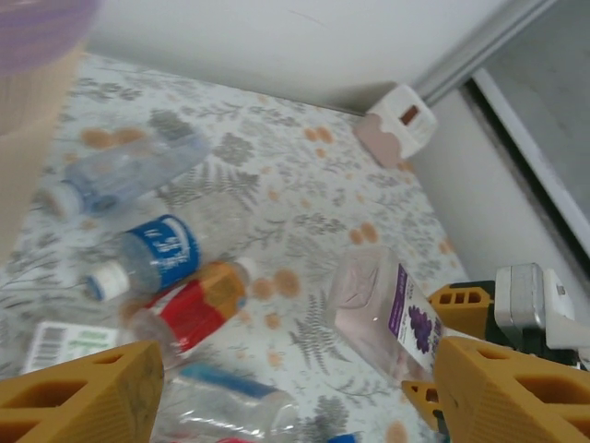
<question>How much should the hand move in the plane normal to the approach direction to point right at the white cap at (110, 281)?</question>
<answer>To center the white cap at (110, 281) on the tool axis, the gripper moves 15 cm left and 10 cm down.</answer>
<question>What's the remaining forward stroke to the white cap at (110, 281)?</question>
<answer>I'd say 18 cm.</answer>
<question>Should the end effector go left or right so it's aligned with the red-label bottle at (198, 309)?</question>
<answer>Hmm, left.</answer>
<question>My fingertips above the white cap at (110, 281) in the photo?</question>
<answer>No.</answer>
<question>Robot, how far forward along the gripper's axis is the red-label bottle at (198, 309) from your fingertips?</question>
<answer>About 18 cm.</answer>
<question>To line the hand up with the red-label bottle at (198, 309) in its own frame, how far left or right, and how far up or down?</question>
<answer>It's 8 cm left and 13 cm down in the gripper's frame.</answer>
